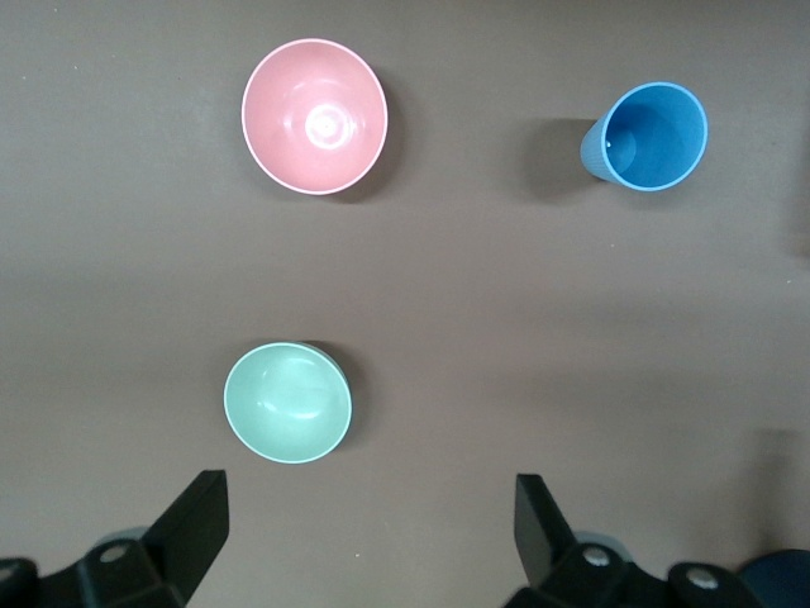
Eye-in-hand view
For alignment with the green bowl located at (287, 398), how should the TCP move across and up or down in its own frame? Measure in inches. left 4.8 inches, down 3.6 inches
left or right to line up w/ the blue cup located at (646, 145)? right
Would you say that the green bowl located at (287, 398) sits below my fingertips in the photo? no
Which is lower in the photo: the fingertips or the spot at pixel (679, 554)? the spot at pixel (679, 554)
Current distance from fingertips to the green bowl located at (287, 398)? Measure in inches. 16.4 inches
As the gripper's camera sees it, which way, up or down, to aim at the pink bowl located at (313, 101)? up
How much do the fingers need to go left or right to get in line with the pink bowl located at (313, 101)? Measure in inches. left 3.1 inches
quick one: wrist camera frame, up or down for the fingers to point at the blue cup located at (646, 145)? up
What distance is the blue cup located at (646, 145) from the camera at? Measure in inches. 18.2 inches
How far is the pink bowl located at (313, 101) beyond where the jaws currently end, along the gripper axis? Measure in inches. 13.6 inches
